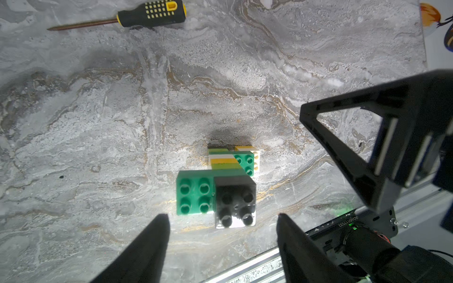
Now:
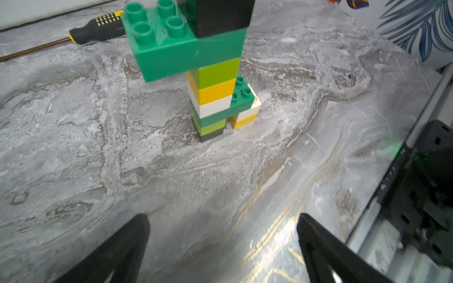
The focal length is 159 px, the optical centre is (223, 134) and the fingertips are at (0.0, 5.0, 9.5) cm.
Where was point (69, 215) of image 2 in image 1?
[126, 188]
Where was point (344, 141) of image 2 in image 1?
[314, 196]
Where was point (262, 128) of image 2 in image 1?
[262, 168]
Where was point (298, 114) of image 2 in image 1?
[294, 165]
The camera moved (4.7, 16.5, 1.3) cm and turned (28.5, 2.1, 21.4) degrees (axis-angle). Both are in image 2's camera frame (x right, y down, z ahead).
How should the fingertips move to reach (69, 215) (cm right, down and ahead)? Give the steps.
Match in image 1: (126, 188)
Lens distortion: small
With the camera's turn undone = (126, 188) rotated by (-28.5, -2.1, -21.4) degrees = (127, 369)
Shift in y = 369 - 215 = 154 px
Pixels from centre = 369 - 134 = 235 px
Depth = (focal length · move down - pixels from centre · move ahead) / shift = (159 · 16.5 - 235 · 1.3) / 154 = (2623.5 - 305.5) / 154 = 2318 / 154 = 15.1 cm
Right of the camera ≈ -14.7 cm
Down from the camera ≈ 7.3 cm
Offset = (right, down, depth) - fingertips = (-14.7, 7.3, 15.1) - (0.0, 5.0, 9.5) = (-14.7, 2.3, 5.6) cm
Is that point where the fingertips would close? no
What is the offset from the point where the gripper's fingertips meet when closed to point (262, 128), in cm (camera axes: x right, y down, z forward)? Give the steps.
Match in image 1: (262, 168)
Lens distortion: small
With the camera's turn undone = (262, 168) rotated by (-28.5, -2.1, -21.4) degrees = (294, 244)
Shift in y = 244 - 128 = 116 px
Pixels from centre = 244 - 134 = 110 px
Depth = (focal length · move down - pixels from centre · move ahead) / shift = (159 · 16.5 - 110 · 1.3) / 116 = (2623.5 - 143) / 116 = 2480.5 / 116 = 21.4 cm
Right of the camera = (x - centre x) · depth / focal length = (262 - 223) · 21.4 / 159 = 5.2 cm
Down from the camera = (y - centre y) · depth / focal length = (128 - 134) · 21.4 / 159 = -0.8 cm
Offset = (right, down, depth) - fingertips = (5.2, -0.8, 21.4) - (0.0, 5.0, 9.5) = (5.2, -5.8, 11.9) cm
Is that point where the fingertips would close? no
